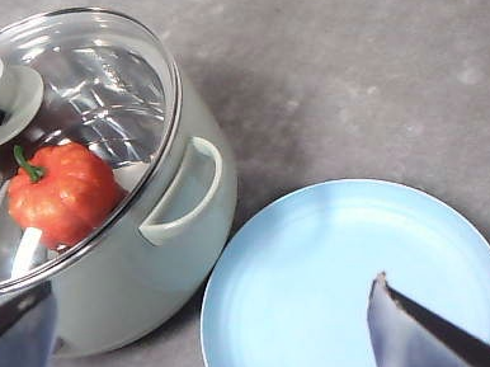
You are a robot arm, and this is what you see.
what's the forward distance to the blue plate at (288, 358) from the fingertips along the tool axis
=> That'd be 20.5 cm.
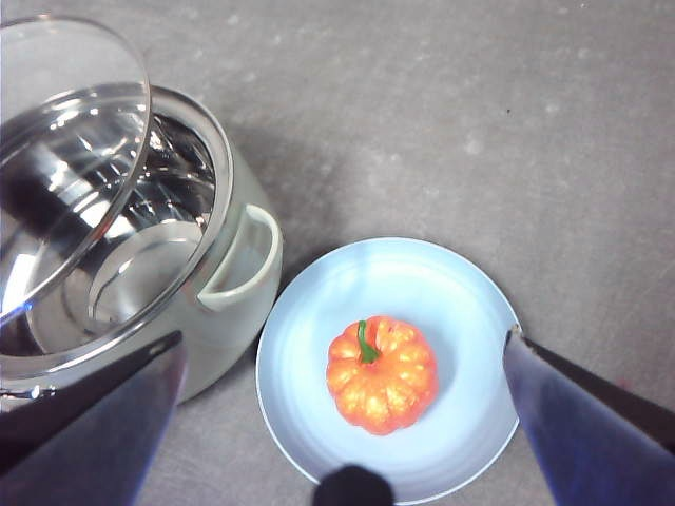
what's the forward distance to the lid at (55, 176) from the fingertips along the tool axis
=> That'd be 27.0 cm.
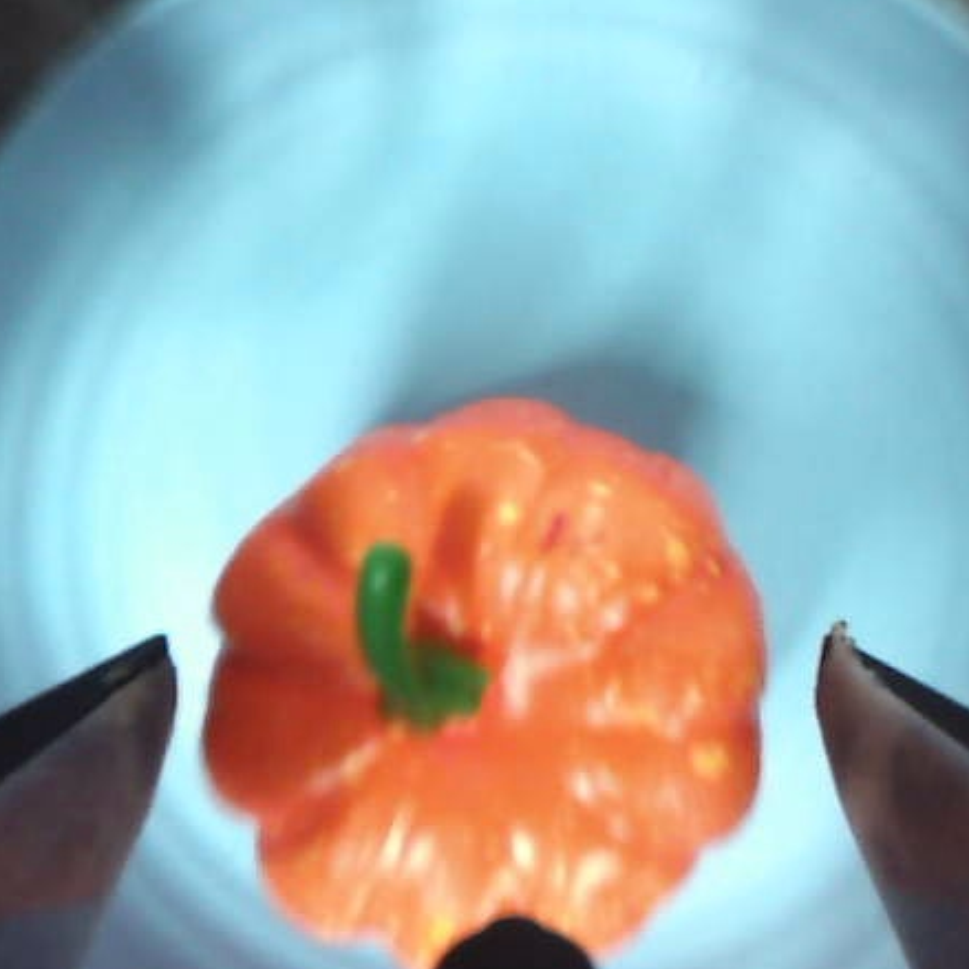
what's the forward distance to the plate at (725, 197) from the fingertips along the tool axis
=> That'd be 5.6 cm.
